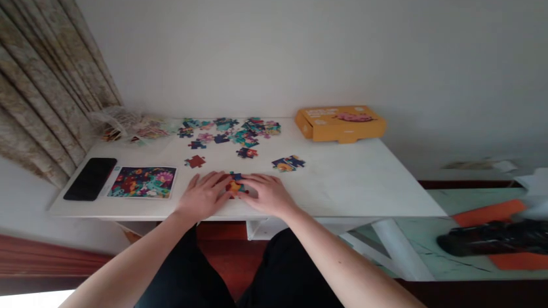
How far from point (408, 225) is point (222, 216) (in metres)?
0.706

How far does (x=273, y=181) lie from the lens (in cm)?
50.6

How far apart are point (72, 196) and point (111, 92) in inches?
16.21

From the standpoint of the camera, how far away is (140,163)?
497 millimetres

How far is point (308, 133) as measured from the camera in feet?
2.264

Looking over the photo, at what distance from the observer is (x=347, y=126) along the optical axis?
2.293 ft

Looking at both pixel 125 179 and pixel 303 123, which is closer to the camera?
pixel 125 179

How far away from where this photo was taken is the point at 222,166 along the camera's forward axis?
54.6cm

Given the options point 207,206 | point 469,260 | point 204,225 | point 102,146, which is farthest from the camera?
point 204,225

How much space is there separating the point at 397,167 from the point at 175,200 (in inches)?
23.73

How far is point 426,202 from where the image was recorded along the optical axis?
0.586m

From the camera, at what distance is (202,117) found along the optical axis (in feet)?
2.314

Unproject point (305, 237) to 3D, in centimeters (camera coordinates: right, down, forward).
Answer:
(5.1, 20.0, 39.9)

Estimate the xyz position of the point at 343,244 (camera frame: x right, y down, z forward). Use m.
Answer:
(0.107, 0.201, 0.387)

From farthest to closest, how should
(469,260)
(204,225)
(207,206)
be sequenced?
1. (204,225)
2. (469,260)
3. (207,206)

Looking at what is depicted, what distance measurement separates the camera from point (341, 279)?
35.0cm

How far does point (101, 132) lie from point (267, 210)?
596mm

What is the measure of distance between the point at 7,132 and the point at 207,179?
0.393m

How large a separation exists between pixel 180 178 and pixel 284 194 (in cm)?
26.3

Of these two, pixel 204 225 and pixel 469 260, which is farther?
pixel 204 225

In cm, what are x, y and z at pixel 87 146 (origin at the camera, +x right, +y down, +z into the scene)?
(-54.1, -3.1, 47.4)

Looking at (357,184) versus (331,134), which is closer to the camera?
(357,184)

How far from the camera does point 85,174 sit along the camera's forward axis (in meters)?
0.429
